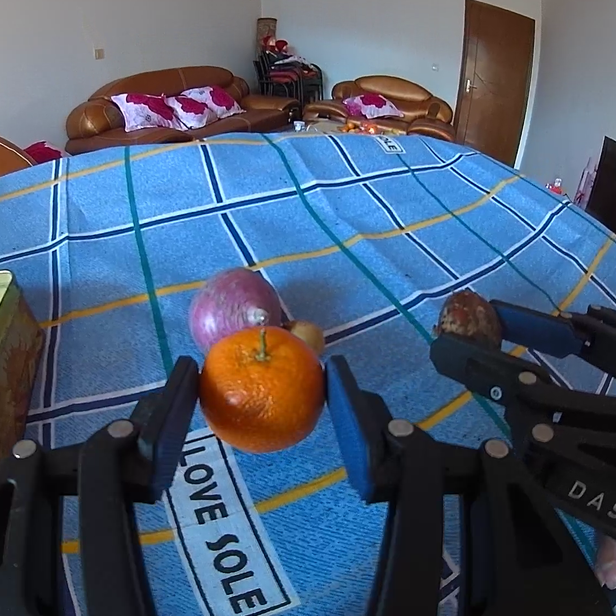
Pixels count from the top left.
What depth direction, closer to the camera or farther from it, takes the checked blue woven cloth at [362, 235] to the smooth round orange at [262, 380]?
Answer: Closer.
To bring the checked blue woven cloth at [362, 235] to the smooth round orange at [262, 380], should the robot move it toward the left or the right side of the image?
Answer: Left.
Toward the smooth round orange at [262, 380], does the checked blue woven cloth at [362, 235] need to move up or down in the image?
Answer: Down.
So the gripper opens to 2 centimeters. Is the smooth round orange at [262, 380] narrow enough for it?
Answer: No.
